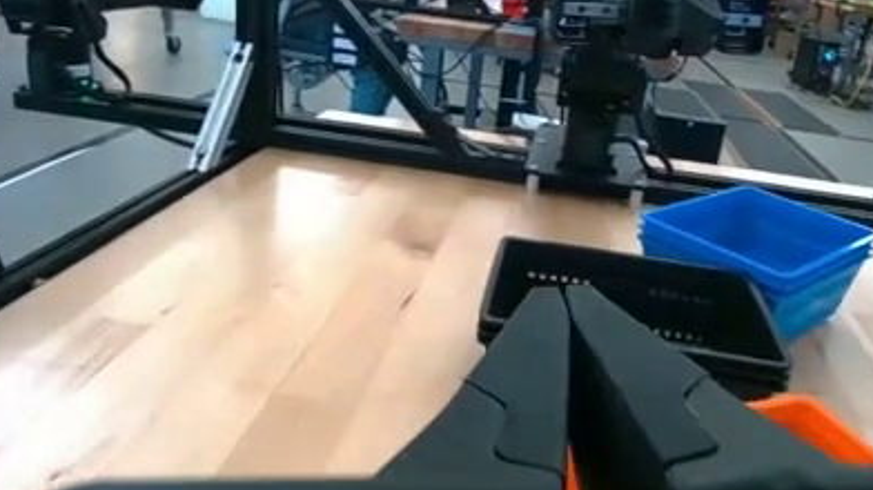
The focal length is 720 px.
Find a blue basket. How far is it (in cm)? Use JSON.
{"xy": [749, 230], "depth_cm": 60.2}
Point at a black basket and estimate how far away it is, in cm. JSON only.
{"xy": [698, 304], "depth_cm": 46.1}
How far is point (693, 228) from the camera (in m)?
0.562
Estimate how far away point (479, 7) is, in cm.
237.3
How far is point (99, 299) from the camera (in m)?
0.465
